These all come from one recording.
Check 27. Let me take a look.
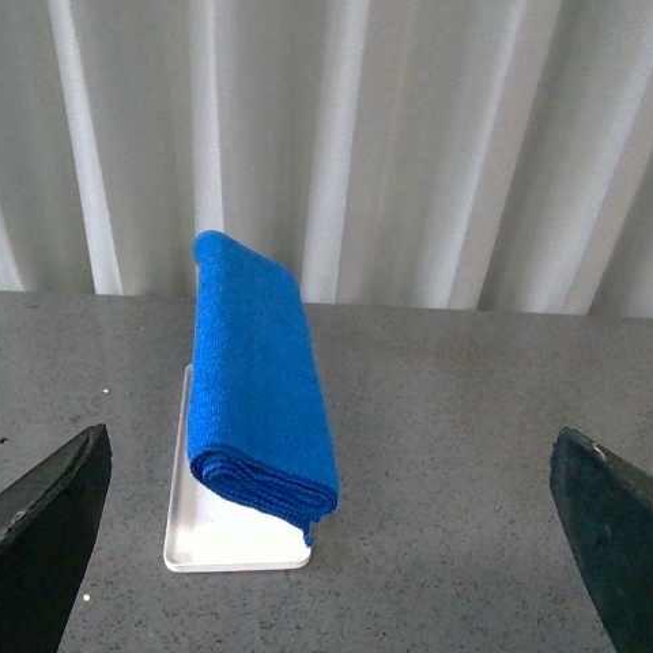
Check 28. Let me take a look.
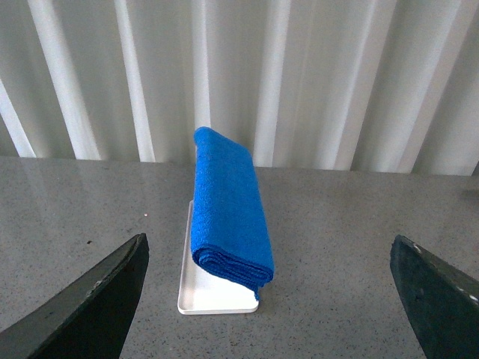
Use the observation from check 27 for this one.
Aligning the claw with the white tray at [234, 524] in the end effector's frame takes 0.041 metres left and 0.272 metres down.
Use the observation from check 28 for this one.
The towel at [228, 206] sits 0.259 metres from the gripper's fingertips.
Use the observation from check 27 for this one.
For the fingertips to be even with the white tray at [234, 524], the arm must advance 0.217 metres.
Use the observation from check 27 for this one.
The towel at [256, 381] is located 0.255 metres from the end effector's fingertips.
